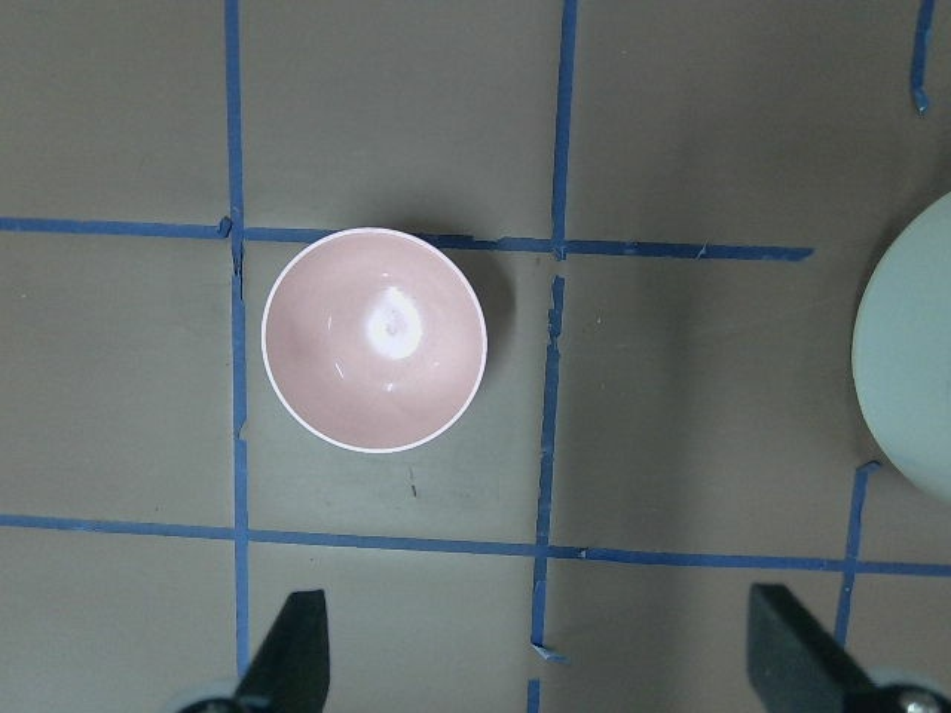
Q: left or right of the jaws: the pink bowl at 375,337
A: left
Q: Teleop check — nudging the hand 50 cm forward, would it still be short of the pink bowl at 375,337? (Y/N)
A: N
